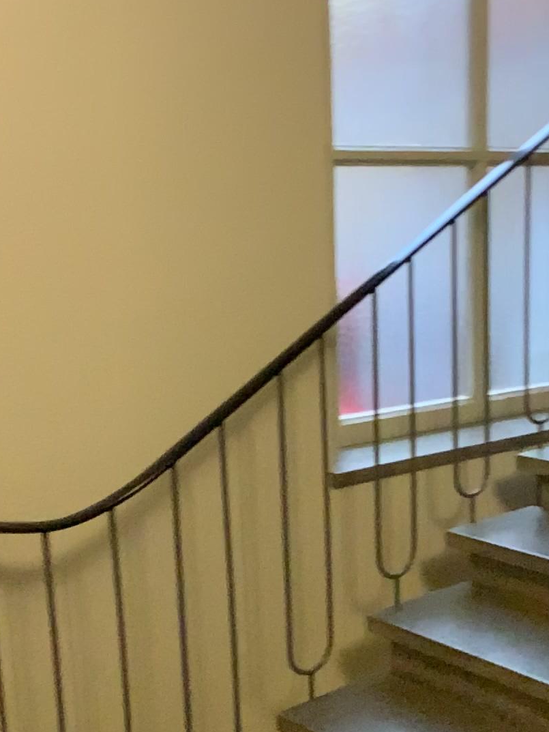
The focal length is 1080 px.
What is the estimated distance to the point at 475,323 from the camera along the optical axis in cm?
326

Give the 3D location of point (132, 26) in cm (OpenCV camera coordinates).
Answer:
(-33, -79, 261)

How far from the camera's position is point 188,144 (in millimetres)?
2716

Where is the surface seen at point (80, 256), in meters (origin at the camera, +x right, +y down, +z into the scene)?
(-0.45, -0.25, 2.58)

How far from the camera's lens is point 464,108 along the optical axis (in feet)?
11.5

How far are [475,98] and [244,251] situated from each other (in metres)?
1.14

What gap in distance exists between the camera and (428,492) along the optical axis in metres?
3.28

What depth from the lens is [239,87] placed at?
2.79 meters

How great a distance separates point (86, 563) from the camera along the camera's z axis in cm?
265

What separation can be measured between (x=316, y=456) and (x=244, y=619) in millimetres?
495

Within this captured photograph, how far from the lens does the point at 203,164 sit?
2.75 meters

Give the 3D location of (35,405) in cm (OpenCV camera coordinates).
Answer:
(-55, 9, 255)

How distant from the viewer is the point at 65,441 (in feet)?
8.53

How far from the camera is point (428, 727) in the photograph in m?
2.52
